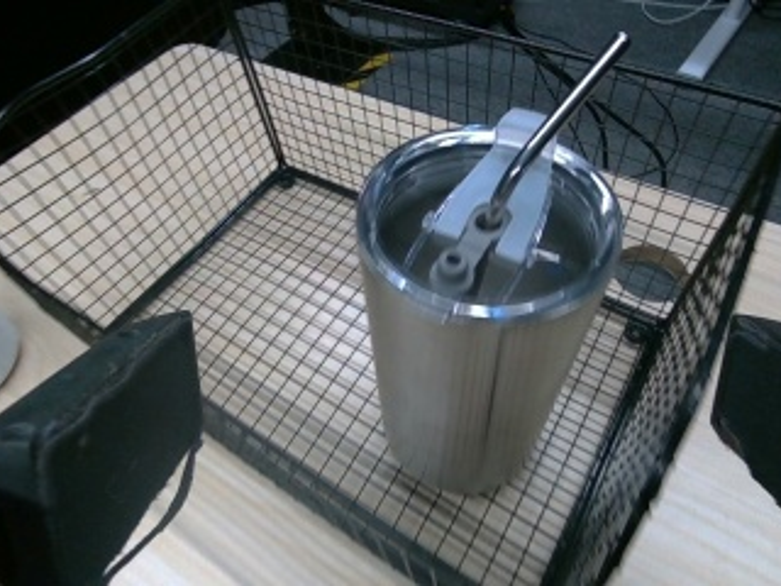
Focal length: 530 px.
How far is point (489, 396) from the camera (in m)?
0.188
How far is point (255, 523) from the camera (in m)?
0.287
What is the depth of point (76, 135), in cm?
50.9
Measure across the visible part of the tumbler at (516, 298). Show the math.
True size ≈ 7.9 cm
Opposite edges: (370, 318), (607, 286)
Size in pixels = √((607 − 370)² + (318 − 286)²) = 239 px
